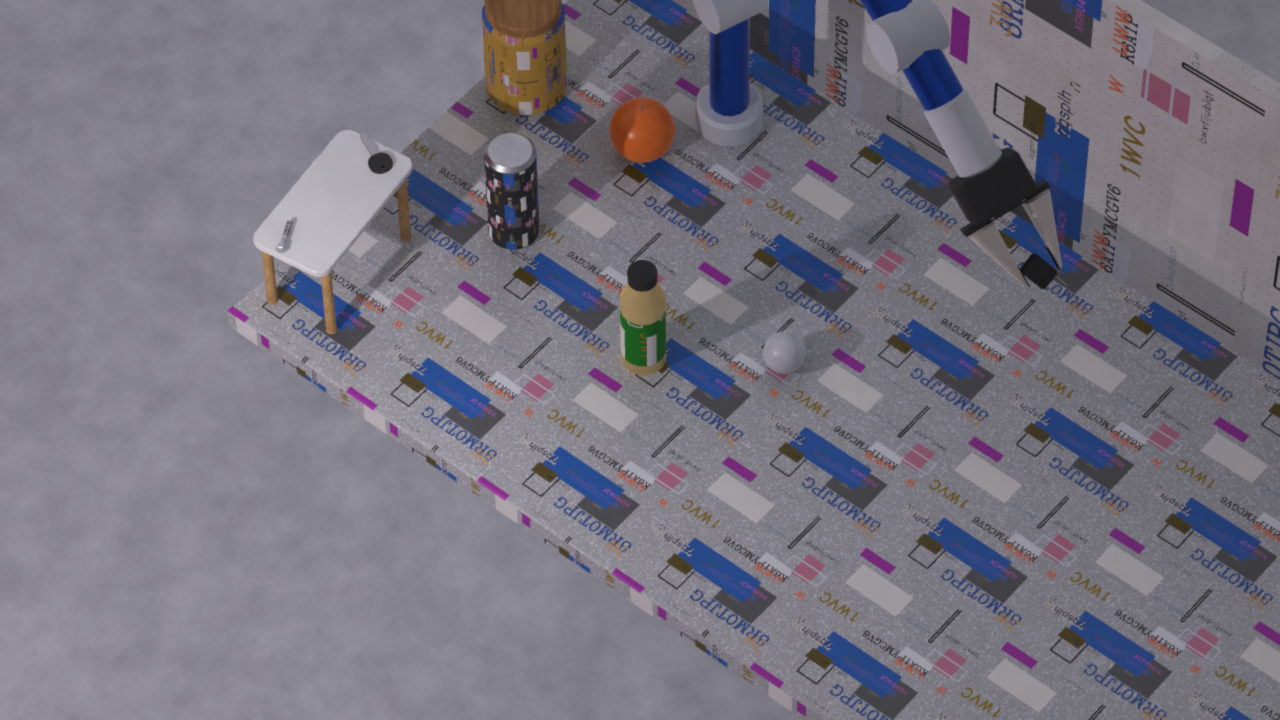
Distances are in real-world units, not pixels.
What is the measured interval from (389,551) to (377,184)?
84.9 cm

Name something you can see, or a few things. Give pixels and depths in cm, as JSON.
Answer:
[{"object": "bottle", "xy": [643, 320], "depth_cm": 517.3}, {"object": "ball", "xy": [784, 352], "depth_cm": 521.4}]

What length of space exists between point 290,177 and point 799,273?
1179 mm

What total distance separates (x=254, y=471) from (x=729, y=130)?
3.086 ft

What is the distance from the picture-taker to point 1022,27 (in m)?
5.287

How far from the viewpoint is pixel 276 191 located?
632.1 cm

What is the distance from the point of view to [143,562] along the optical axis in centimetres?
599.5

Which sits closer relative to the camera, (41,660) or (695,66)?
(695,66)

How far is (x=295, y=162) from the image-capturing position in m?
6.348

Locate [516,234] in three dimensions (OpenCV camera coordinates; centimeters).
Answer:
(-12.7, -12.9, 531.9)

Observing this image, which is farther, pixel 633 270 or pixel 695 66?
pixel 695 66

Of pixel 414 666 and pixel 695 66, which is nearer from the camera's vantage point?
pixel 695 66

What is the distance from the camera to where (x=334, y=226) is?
5220 millimetres

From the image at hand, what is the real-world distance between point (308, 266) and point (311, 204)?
79 mm

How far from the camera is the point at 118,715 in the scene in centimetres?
587.0

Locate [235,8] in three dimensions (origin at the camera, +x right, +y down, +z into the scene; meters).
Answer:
(-0.506, -0.440, 6.498)

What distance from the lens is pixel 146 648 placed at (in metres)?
5.924

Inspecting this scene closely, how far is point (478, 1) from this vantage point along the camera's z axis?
650.1 cm
